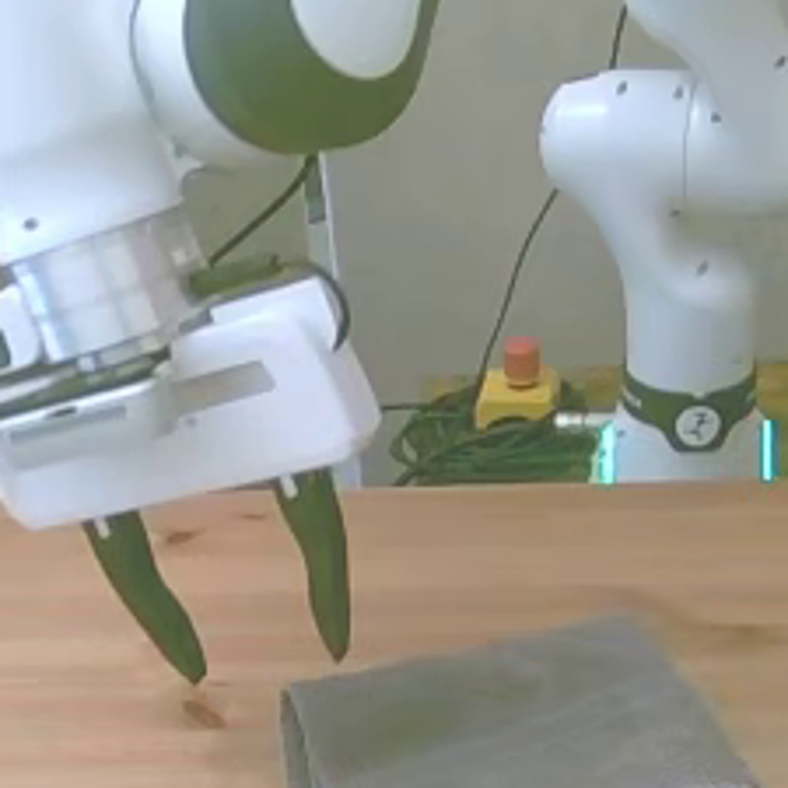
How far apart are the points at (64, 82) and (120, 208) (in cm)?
5.3
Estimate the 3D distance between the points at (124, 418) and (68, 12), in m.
0.175
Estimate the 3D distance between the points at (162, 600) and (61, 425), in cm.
10.1
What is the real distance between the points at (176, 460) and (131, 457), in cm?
2.4
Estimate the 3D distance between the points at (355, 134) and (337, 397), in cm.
11.0
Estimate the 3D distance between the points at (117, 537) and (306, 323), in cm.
16.1
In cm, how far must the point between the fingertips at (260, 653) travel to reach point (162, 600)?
5.6
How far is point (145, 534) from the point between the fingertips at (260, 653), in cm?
8.3
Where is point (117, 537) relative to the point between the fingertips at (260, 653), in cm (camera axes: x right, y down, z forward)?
-6.8, -5.8, -1.9
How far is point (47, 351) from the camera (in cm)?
61.0
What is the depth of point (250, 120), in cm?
56.4
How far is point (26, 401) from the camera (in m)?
0.651
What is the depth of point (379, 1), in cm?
55.5
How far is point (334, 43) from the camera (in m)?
0.544
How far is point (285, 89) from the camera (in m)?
0.549
